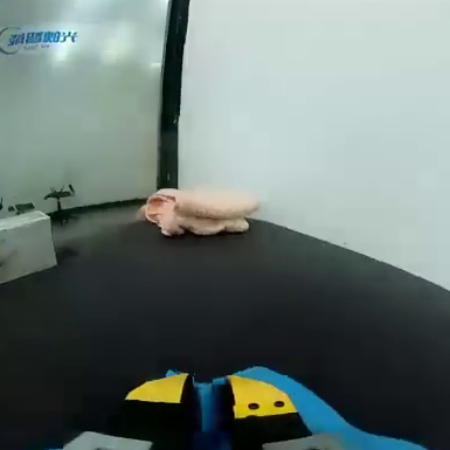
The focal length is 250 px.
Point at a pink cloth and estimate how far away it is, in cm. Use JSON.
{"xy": [203, 213], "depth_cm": 39.5}
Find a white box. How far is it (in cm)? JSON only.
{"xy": [21, 242], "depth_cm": 24.0}
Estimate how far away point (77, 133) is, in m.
0.530
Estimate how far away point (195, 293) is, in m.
0.246
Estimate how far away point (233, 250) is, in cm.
36.4
